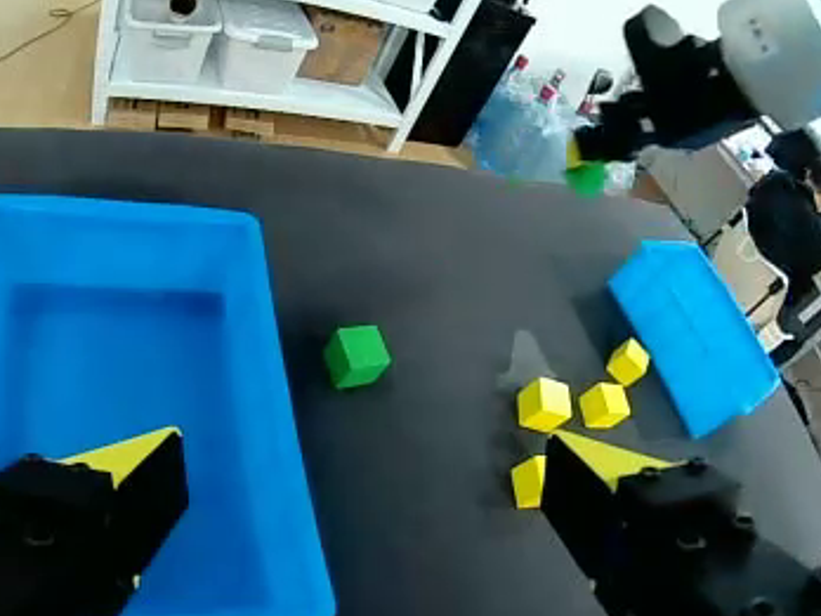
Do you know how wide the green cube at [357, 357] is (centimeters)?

4.0 cm

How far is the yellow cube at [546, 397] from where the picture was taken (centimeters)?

34.5 cm

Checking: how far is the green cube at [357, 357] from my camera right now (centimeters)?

31.2 cm

